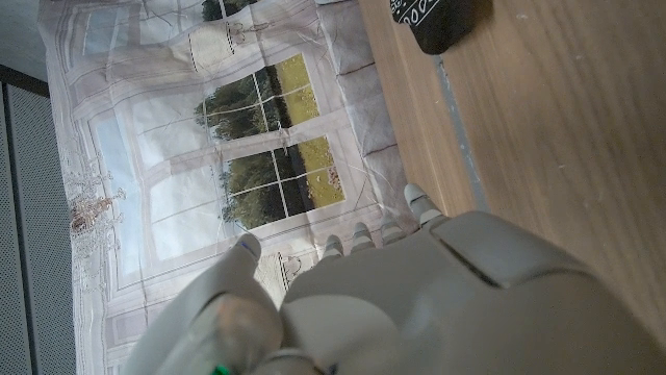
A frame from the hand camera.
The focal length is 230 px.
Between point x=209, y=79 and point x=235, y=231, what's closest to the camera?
point x=235, y=231
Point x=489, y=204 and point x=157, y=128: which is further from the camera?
point x=157, y=128
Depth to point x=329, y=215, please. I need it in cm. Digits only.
47.9
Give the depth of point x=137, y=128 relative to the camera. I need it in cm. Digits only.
52.8
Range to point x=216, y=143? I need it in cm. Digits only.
50.9
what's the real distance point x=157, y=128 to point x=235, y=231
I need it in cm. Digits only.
28.9
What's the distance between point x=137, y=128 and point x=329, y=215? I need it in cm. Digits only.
47.4
